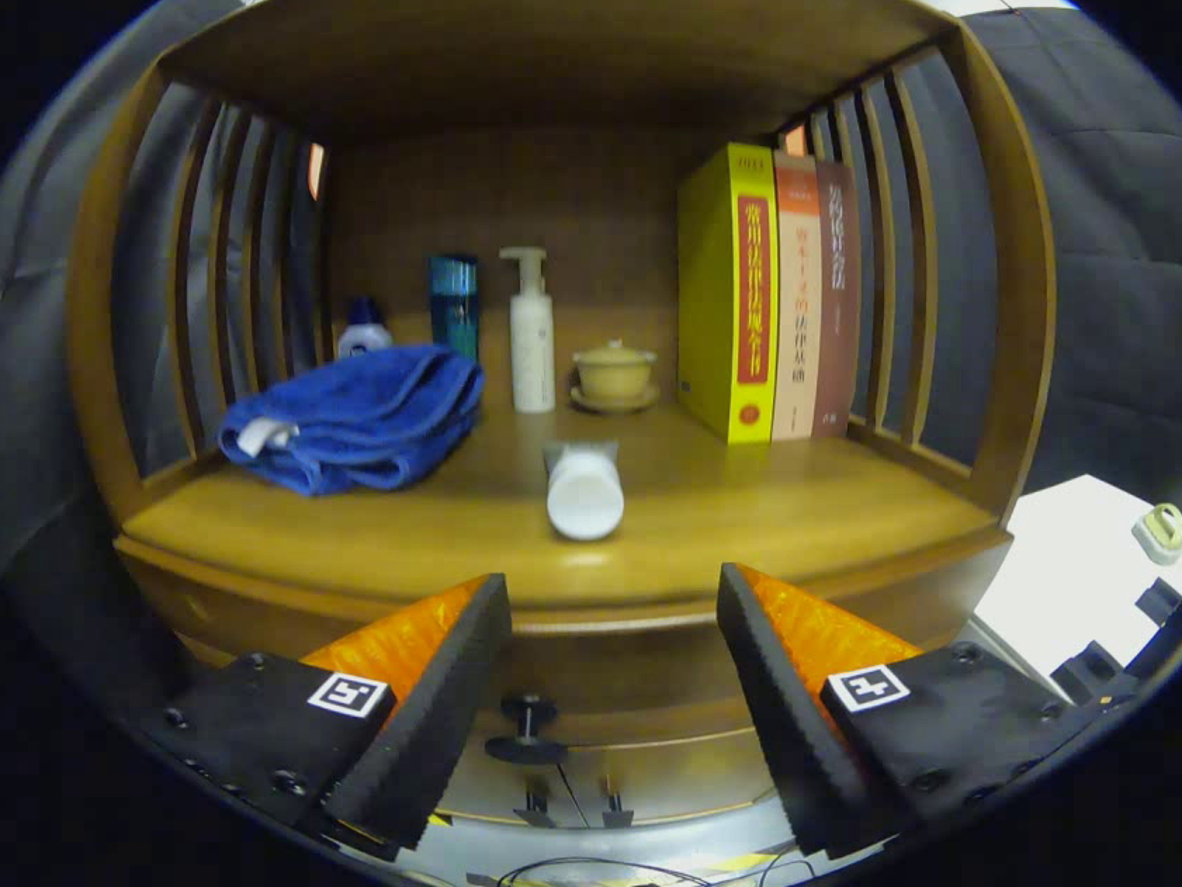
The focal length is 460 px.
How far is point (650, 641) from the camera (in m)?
0.151
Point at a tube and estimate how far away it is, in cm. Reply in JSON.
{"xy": [585, 491], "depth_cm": 21.1}
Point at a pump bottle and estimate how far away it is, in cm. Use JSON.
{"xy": [531, 331], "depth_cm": 44.5}
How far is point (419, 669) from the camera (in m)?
0.082
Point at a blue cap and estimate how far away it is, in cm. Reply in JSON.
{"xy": [363, 331], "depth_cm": 42.8}
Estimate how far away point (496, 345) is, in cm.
47.6
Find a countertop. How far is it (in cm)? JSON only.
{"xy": [770, 515], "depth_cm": 23.6}
